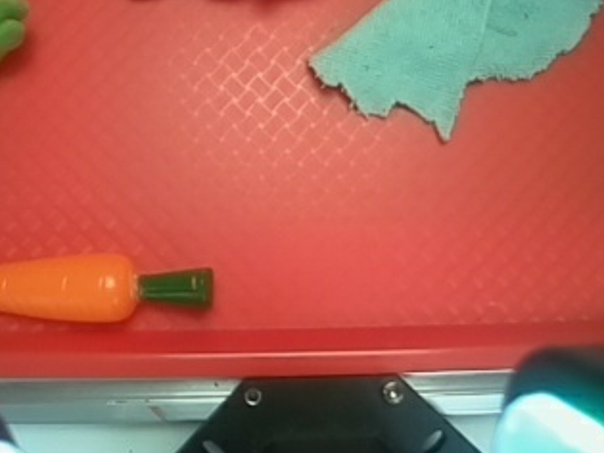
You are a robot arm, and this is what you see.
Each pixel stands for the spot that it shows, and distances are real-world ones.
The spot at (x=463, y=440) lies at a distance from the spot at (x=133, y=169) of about 18.3 centimetres.
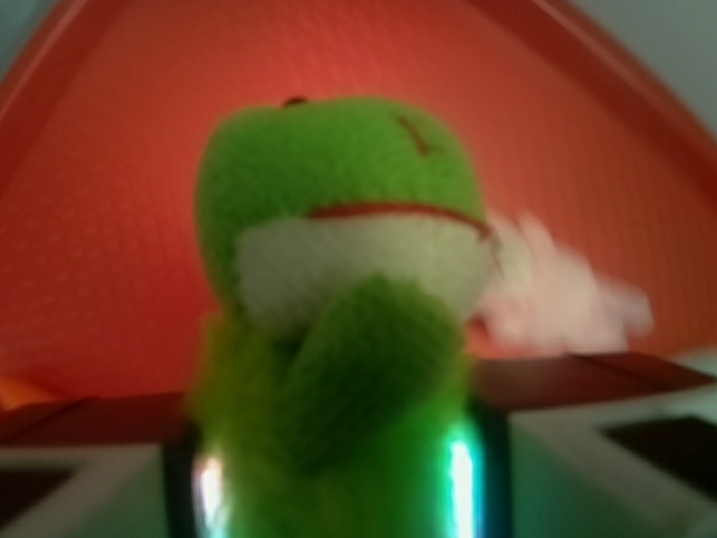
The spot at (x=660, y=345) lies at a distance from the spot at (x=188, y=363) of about 20.7 centimetres.
